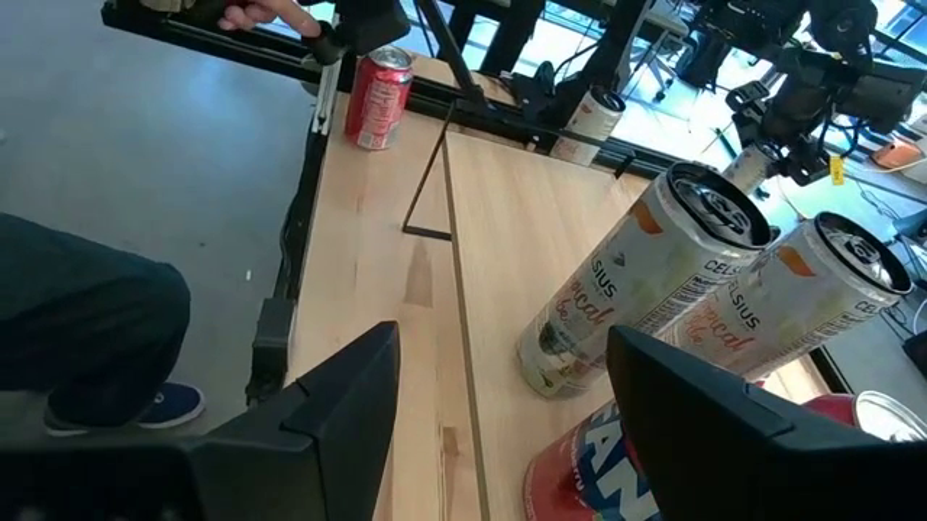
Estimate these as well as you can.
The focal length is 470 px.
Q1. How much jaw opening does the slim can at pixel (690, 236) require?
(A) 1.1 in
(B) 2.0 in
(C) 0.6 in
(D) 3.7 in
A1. (B)

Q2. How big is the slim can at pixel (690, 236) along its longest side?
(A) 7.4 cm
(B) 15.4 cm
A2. (B)

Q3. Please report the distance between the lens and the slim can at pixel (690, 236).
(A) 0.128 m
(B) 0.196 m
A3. (B)

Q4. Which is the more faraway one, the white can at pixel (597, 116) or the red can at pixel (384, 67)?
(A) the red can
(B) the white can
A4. (B)

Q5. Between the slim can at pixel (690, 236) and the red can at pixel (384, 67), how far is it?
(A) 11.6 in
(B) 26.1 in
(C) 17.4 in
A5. (C)

